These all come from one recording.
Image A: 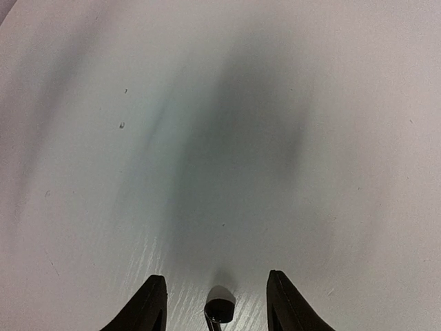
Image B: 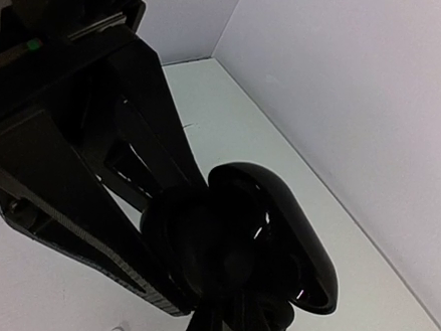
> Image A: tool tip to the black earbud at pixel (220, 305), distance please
4.4 centimetres
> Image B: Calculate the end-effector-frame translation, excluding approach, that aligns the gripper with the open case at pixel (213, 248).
left: 0.2 centimetres / up: 1.8 centimetres
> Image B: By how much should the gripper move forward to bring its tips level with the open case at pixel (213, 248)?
0.9 centimetres
